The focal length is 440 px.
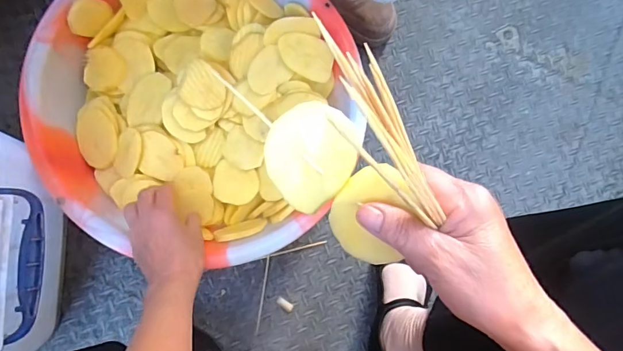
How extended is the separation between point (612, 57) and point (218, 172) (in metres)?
0.72

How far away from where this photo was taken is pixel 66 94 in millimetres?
556

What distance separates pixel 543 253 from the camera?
1.288 ft

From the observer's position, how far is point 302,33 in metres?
0.57

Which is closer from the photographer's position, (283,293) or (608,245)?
(608,245)

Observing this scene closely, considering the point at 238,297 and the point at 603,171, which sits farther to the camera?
the point at 603,171

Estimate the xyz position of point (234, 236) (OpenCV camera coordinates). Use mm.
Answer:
(-97, 77, 555)

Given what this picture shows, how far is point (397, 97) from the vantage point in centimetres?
72.0

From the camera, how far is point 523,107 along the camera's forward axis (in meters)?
0.75

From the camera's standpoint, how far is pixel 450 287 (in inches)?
10.01

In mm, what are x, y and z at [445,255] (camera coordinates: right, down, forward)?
(77, 46, 254)

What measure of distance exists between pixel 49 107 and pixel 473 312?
20.56 inches

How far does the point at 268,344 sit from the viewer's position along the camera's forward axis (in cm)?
65.6

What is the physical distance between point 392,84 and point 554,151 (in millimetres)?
302

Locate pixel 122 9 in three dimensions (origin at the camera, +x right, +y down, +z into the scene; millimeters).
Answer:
(-249, -218, 579)

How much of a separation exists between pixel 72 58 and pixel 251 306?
0.42 m

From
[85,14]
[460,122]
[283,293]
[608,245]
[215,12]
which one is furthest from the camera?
[460,122]

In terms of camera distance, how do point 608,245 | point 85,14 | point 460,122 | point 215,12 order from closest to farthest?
point 608,245
point 85,14
point 215,12
point 460,122

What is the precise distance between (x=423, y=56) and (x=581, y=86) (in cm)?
29.1

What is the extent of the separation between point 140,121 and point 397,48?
0.42 meters

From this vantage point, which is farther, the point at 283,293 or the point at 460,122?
the point at 460,122

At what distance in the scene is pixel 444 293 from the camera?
0.26m

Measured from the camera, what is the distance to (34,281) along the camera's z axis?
44.9 centimetres
